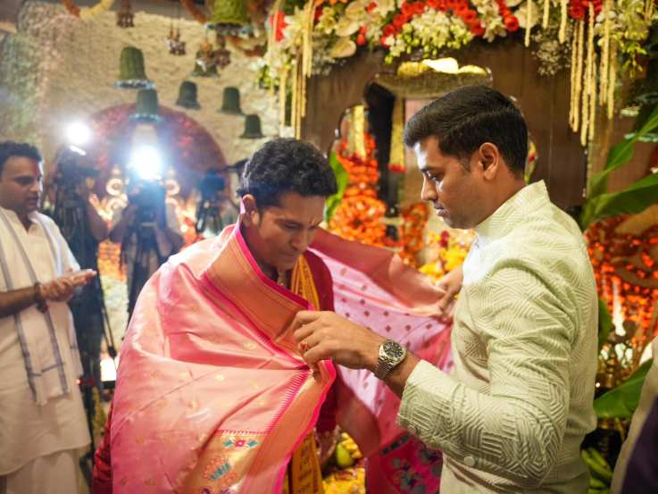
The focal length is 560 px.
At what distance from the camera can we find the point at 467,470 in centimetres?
145

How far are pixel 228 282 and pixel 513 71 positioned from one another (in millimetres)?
2654

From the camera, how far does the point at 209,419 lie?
1.46 meters

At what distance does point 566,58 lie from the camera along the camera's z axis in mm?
3471

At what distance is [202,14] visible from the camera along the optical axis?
15.2ft

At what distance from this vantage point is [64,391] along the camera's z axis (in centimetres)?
242

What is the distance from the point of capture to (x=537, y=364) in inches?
44.1

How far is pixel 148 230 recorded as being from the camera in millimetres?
4139

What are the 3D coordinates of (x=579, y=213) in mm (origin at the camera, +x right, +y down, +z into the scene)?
(1663, -219, 3719)

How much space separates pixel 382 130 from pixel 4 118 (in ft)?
13.2

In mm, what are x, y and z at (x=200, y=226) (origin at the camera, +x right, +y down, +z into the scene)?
(-1254, -200, 5410)

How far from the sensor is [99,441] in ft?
10.8

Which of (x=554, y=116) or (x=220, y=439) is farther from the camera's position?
(x=554, y=116)

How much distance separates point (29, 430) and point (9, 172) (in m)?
1.07

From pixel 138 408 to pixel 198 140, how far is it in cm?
610

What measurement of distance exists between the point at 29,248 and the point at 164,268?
0.89 metres

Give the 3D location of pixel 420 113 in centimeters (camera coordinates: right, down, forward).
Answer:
(23, -34, 141)

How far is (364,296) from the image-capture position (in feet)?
8.01

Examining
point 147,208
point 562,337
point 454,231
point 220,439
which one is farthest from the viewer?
point 454,231

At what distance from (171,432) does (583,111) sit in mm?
3029

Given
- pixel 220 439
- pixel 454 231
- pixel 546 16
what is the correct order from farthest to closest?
pixel 454 231, pixel 546 16, pixel 220 439

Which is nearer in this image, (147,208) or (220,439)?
(220,439)

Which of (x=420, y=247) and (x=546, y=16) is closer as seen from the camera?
(x=546, y=16)
